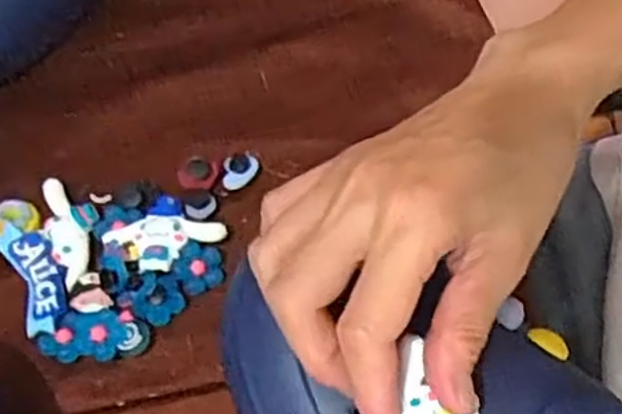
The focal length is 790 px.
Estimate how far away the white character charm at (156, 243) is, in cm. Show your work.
Endpoints: (99, 236), (223, 241)
Actual size ≈ 6.2 cm
Apparent size = sqrt((223 - 99)^2 + (241 - 236)^2) = 124 px
Distance = focal length * actual size / apparent size = 790 * 6.2 / 124 = 39.5 cm
